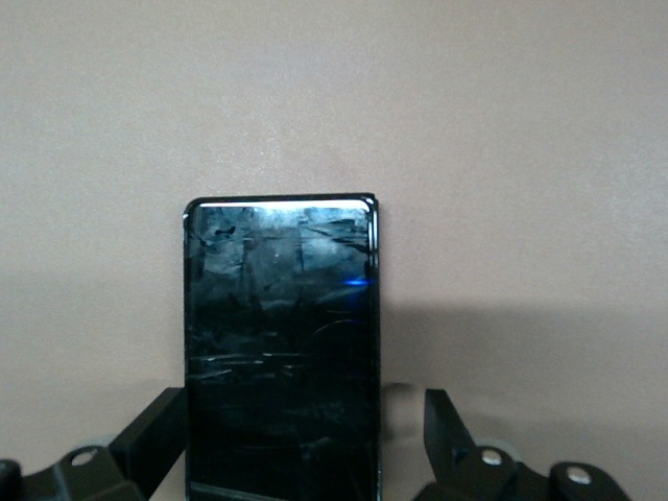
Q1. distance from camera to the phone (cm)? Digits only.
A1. 14.3

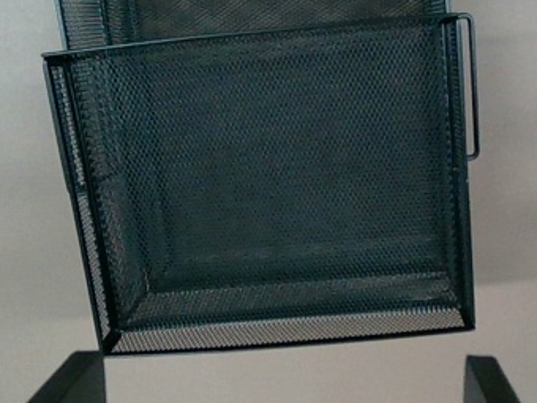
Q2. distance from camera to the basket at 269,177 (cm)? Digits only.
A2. 51.9

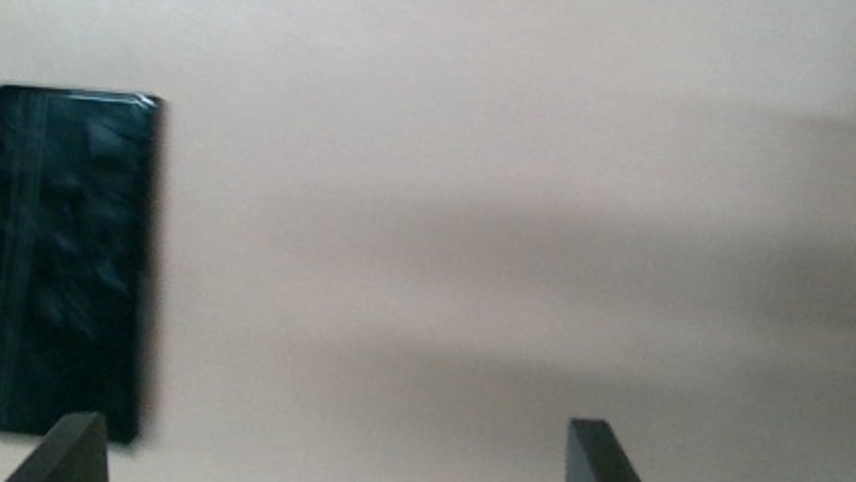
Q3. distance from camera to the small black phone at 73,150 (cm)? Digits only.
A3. 33.8

